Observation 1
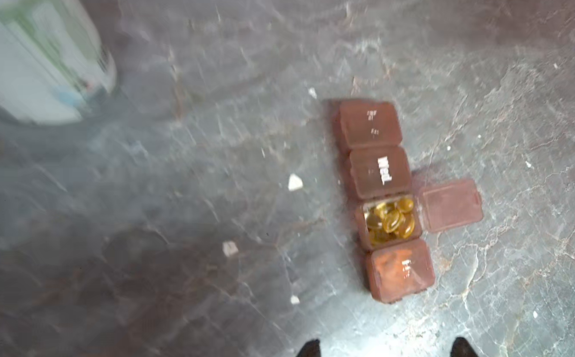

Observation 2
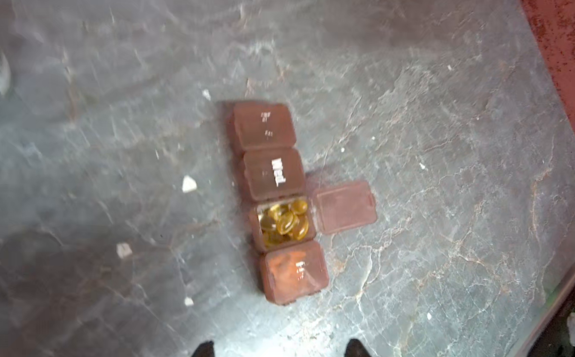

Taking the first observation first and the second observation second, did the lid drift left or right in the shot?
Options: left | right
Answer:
left
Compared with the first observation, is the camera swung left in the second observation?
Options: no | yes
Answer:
no
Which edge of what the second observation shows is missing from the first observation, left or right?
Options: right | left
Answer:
right
